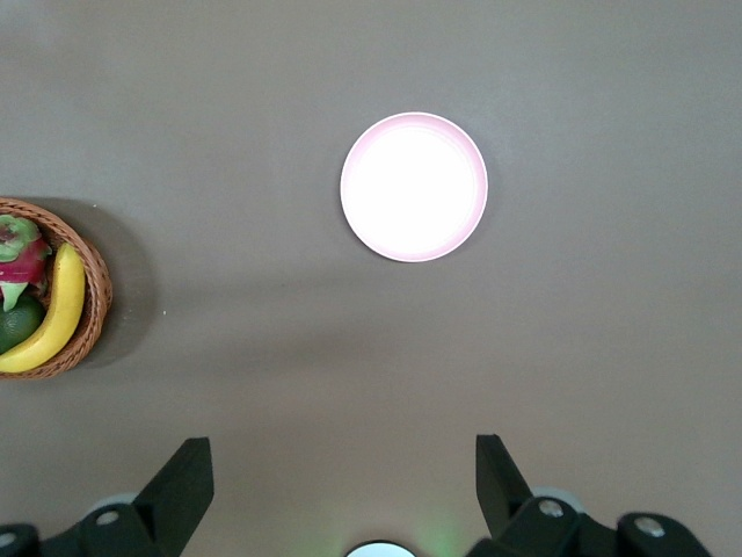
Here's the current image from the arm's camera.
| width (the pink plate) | 20 centimeters |
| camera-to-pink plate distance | 60 centimeters |
